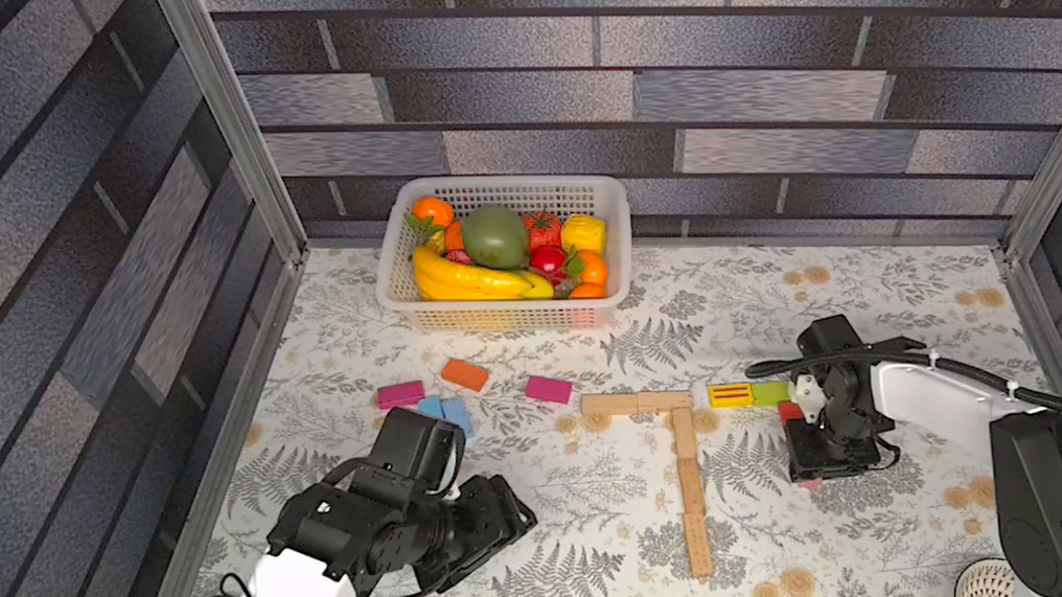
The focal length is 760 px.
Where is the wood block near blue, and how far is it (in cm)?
(686, 440), 100.2 cm
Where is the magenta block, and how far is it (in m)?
(535, 388), 1.049 m
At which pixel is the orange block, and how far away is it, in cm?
(467, 375), 107.3 cm
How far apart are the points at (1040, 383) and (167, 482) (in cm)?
116.7
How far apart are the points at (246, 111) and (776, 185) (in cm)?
79.3
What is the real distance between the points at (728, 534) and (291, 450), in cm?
57.5
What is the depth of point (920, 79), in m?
1.060
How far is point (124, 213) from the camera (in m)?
0.853
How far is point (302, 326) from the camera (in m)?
1.133
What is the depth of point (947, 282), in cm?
118.7
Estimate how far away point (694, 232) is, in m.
1.270
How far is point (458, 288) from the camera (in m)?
1.060
